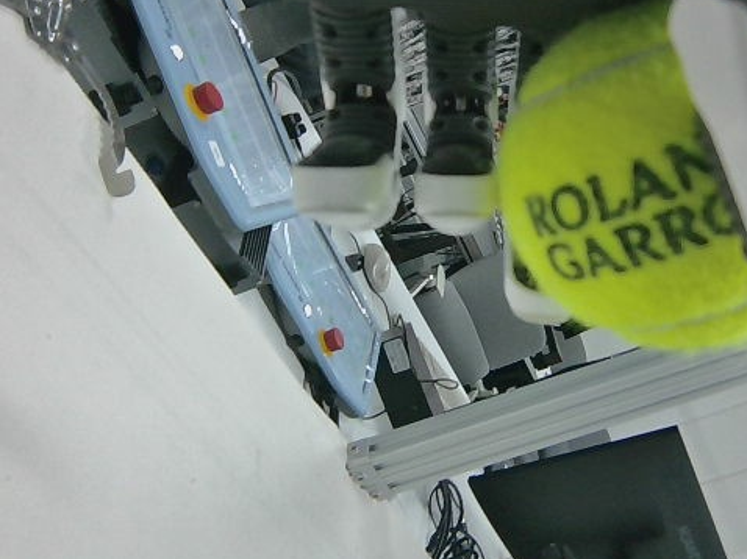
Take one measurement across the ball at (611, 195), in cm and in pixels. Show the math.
True size: about 5.1 cm
Opposite edges: (561, 40), (661, 349)
Size in the image = sqrt((661 - 561)^2 + (349 - 40)^2) = 325 px
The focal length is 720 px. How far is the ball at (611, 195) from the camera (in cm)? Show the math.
Distance = focal length * true size / size in the image = 720 * 5.1 / 325 = 11.3 cm
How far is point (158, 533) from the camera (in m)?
0.432
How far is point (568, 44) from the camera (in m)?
0.107
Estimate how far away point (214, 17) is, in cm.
81.0
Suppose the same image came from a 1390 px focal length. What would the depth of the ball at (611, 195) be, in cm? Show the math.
Distance = focal length * true size / size in the image = 1390 * 5.1 / 325 = 21.8 cm
